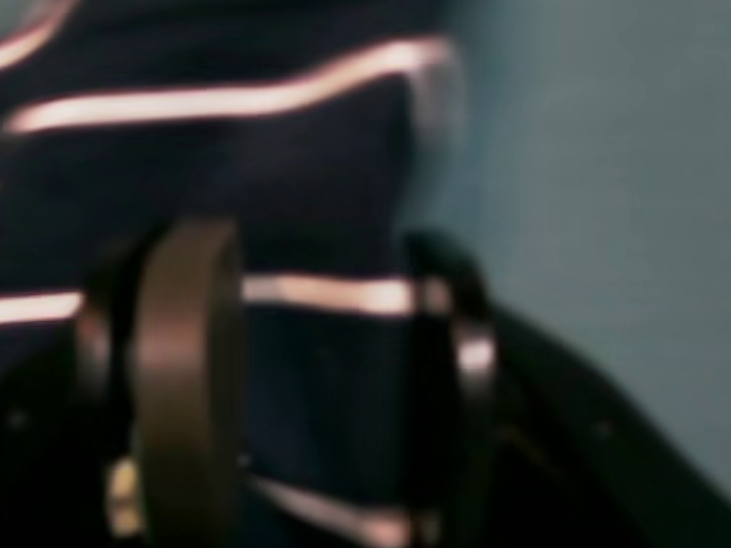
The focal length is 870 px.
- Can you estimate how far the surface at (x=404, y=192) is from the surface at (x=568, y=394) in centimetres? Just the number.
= 4.0
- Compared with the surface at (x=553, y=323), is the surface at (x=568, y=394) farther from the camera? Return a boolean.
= False
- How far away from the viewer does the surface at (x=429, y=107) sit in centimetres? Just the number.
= 12.0
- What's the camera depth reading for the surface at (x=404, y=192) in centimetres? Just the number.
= 11.2
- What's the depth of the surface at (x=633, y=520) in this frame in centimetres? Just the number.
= 6.7
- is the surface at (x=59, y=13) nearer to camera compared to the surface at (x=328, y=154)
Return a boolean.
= False
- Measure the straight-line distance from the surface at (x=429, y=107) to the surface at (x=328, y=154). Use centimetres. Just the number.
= 1.7
